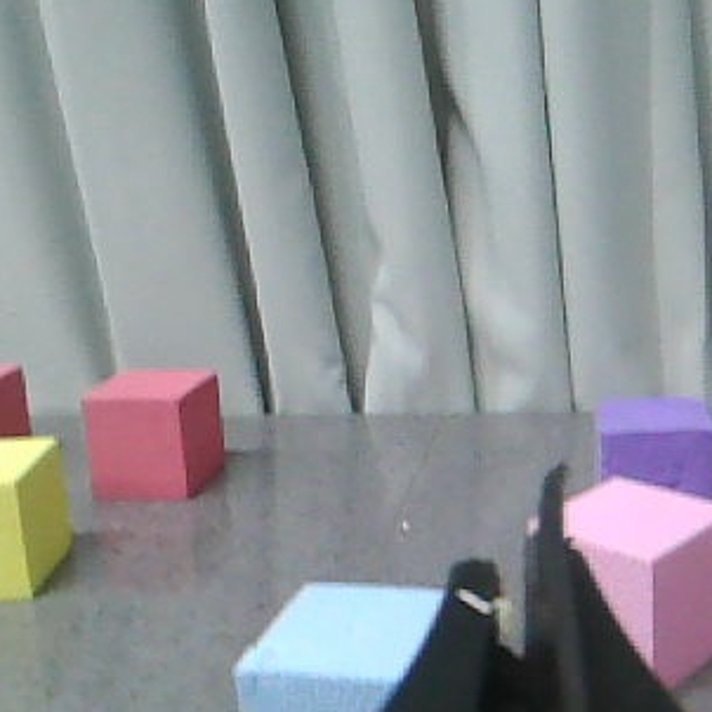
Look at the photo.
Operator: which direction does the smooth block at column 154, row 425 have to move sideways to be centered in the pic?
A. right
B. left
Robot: A. right
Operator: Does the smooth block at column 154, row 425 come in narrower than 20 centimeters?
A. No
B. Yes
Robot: B. Yes
